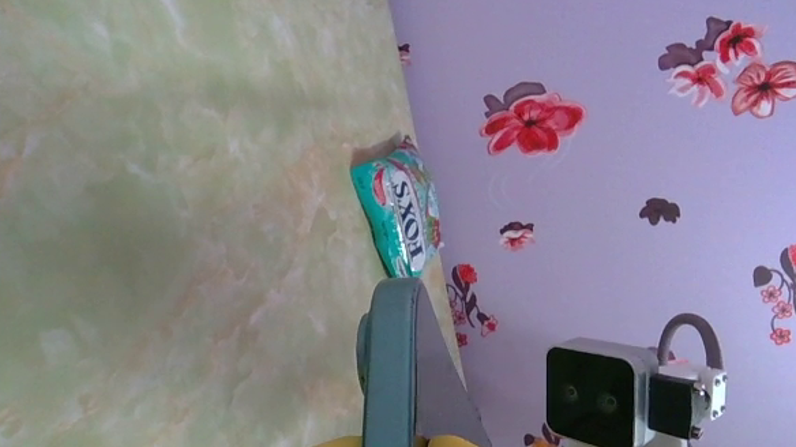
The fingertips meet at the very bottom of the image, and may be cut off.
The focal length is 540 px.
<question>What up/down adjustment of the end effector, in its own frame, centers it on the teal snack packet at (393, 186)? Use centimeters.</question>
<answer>down 10.3 cm</answer>
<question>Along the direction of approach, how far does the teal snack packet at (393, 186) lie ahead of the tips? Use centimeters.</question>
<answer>39.0 cm</answer>
